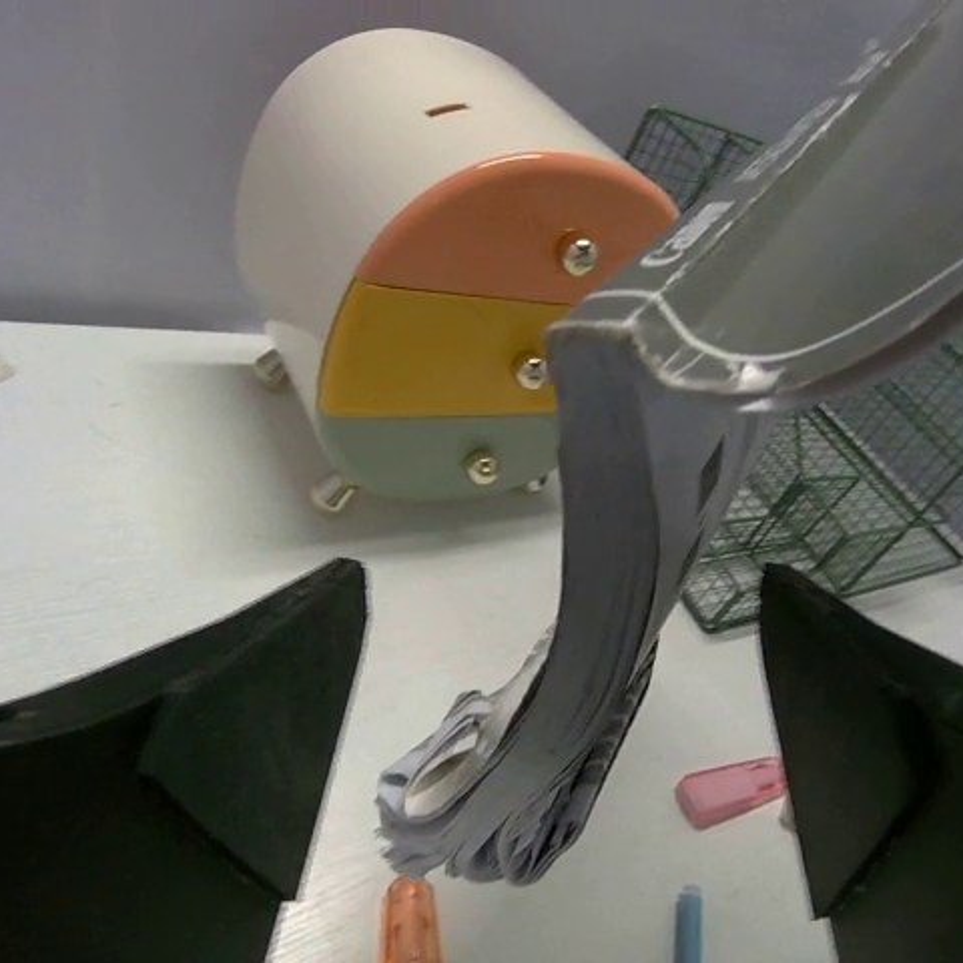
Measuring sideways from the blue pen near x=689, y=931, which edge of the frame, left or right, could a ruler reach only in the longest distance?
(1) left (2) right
1
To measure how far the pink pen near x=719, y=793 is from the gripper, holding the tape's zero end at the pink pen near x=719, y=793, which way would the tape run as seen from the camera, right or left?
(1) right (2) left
2
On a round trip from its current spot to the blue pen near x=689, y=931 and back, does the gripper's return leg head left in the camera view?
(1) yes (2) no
1
